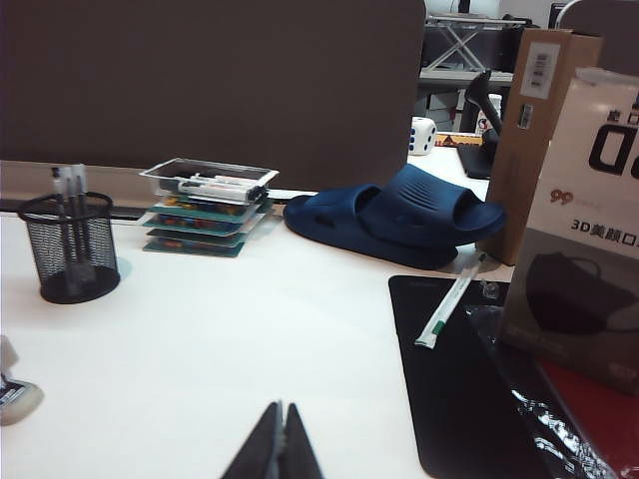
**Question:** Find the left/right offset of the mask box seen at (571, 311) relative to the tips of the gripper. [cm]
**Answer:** 22.0 centimetres right

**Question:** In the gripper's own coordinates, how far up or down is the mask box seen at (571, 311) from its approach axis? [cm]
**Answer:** 18.3 centimetres down

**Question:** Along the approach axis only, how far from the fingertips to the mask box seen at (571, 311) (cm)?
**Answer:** Approx. 25.0 centimetres

